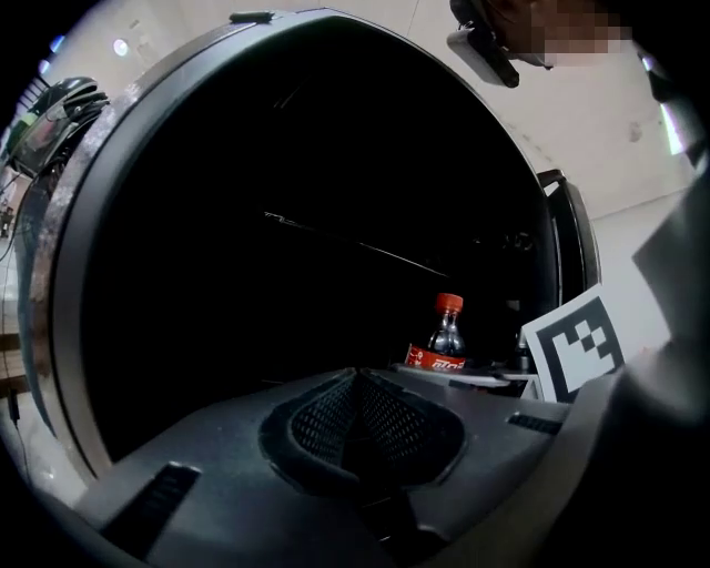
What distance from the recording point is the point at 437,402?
7.1 cm

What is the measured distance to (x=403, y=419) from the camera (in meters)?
0.074
